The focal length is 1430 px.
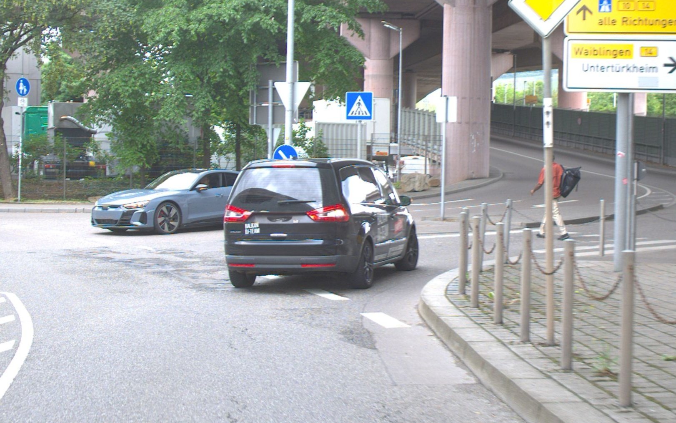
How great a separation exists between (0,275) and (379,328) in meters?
8.77

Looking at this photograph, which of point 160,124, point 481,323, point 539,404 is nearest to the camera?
point 539,404

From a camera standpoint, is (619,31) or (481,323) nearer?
(481,323)

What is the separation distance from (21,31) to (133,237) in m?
18.2

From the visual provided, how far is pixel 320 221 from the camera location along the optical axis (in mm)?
17734

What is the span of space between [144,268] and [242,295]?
4637 mm

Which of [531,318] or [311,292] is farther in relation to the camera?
[311,292]

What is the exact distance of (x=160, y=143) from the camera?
2026 inches

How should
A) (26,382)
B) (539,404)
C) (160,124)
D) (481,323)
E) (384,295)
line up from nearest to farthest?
(539,404), (26,382), (481,323), (384,295), (160,124)

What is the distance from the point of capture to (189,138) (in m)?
47.3

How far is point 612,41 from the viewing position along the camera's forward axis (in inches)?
722

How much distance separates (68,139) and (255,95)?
970 centimetres

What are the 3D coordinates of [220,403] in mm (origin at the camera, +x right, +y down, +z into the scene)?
(-813, 1318, 9871)

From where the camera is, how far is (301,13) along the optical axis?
43.9 metres

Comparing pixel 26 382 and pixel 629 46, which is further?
pixel 629 46

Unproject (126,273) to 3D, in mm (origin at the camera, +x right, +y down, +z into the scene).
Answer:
(-3194, 934, 21492)

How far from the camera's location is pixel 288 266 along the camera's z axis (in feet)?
58.5

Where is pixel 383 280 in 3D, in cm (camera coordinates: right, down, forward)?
(59, 91, 1878)

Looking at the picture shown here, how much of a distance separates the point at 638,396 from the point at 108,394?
398 cm

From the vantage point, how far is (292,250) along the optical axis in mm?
17846

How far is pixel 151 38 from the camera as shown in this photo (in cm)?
4712

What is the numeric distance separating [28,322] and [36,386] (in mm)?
4579

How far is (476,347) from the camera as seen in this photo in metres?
11.5
